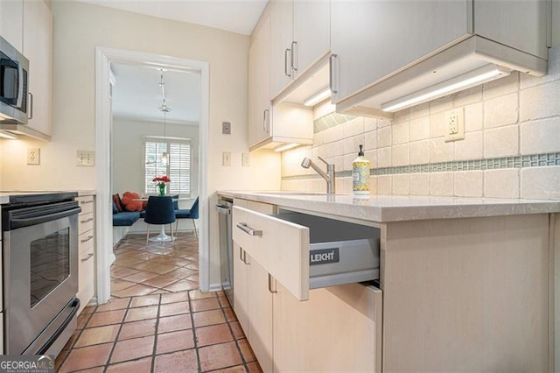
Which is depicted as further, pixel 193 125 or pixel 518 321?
pixel 193 125

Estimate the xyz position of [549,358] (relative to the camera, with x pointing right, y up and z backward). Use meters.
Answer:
(0.76, -0.48, -0.78)

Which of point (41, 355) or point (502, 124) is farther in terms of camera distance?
point (41, 355)

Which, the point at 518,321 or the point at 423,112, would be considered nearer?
the point at 518,321

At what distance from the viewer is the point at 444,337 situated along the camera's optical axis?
2.09 feet

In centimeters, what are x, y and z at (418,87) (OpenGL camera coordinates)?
(52, 37, -104)

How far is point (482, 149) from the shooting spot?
99 cm

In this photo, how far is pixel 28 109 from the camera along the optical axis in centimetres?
173

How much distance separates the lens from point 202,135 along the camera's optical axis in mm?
2486

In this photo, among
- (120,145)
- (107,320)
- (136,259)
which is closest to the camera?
(107,320)

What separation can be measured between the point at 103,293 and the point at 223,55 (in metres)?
2.25

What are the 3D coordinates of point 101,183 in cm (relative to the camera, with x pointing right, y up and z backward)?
(-141, 2, -220)

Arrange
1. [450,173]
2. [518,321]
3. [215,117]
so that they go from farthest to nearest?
[215,117] → [450,173] → [518,321]

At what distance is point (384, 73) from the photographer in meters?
0.97

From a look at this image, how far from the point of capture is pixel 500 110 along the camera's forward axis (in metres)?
0.95

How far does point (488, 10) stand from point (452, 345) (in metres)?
0.84

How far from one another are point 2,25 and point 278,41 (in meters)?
1.56

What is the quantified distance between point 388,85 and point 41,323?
1800mm

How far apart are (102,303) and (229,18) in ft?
8.32

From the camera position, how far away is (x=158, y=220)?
4.30 metres

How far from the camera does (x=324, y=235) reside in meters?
1.06

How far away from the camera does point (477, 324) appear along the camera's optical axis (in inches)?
26.6

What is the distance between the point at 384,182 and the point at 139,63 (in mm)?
2184
